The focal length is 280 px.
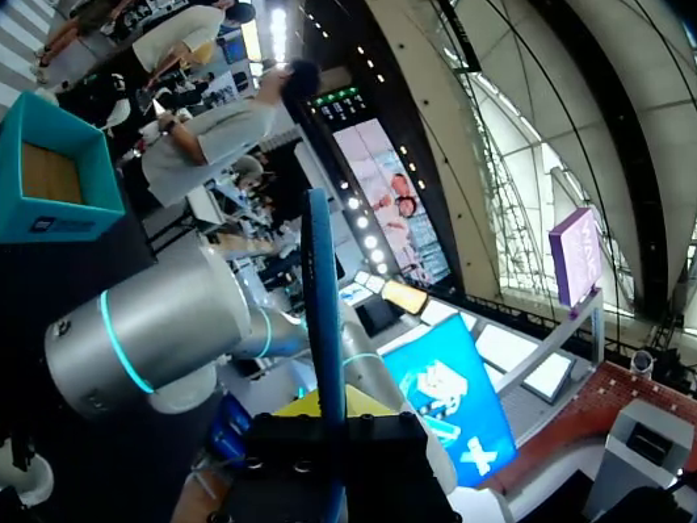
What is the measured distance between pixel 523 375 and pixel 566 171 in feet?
15.388

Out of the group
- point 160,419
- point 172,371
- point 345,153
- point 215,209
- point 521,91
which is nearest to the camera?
point 172,371

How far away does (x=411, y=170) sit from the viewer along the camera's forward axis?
673.3 cm

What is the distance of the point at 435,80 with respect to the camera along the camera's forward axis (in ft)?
17.474

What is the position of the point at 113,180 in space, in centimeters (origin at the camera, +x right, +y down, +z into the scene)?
(-63.6, -23.6, 53.3)

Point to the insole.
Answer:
[319, 300]

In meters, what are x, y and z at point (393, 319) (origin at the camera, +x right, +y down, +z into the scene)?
(0.947, 1.226, 5.731)

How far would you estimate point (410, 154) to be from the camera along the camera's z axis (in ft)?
21.665

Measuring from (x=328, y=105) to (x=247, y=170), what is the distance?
13.872 ft

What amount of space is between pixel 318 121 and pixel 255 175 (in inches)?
149.94

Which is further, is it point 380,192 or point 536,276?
point 380,192

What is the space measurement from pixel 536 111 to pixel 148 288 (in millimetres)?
6326

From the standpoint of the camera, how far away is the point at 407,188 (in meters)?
6.828

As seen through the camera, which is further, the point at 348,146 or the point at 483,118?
the point at 348,146

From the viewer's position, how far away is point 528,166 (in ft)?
15.833

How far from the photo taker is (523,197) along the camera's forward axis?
17.341 feet

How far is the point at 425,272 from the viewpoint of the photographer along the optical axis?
6.698 metres

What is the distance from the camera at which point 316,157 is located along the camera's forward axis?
683.6 cm
